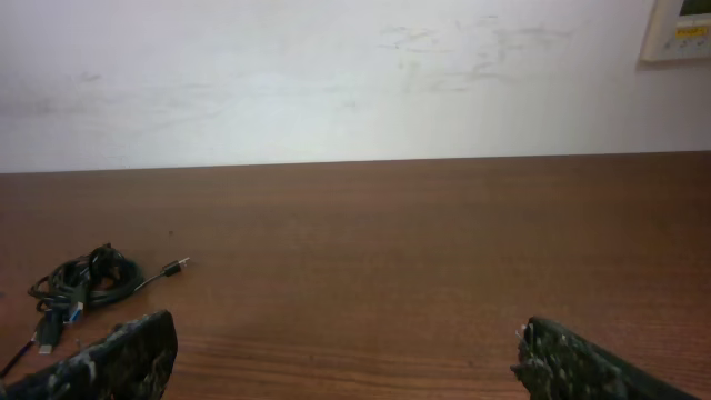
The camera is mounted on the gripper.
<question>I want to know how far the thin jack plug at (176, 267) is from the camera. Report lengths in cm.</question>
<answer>40.0</answer>
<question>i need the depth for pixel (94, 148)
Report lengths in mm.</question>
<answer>689</answer>
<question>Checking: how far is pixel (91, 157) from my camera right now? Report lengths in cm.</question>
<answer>69.9</answer>
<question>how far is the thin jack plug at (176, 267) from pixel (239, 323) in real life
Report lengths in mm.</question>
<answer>123</answer>
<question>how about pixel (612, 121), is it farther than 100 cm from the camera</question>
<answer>no</answer>
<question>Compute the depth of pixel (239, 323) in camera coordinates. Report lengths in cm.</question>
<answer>32.9</answer>
